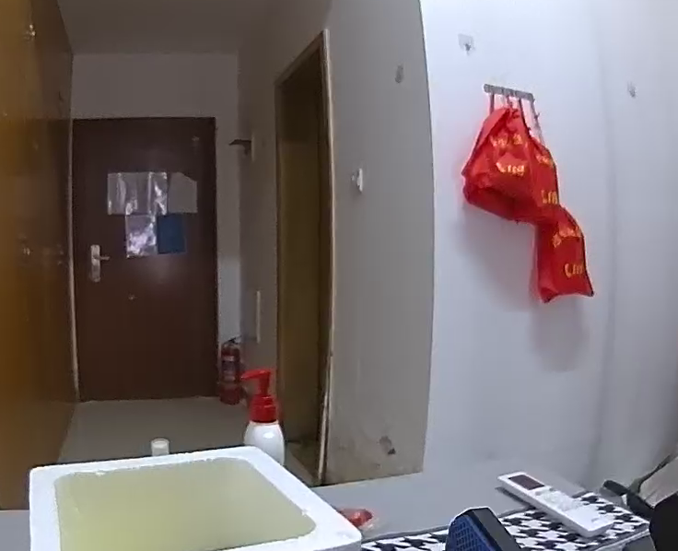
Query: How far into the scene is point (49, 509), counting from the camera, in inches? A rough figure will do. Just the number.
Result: 11
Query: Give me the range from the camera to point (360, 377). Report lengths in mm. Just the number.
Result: 2118
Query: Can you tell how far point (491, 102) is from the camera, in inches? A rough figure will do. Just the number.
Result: 67
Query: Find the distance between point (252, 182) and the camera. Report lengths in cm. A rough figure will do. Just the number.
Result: 366
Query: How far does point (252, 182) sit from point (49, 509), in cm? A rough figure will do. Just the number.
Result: 347
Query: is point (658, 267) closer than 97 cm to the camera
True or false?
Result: false
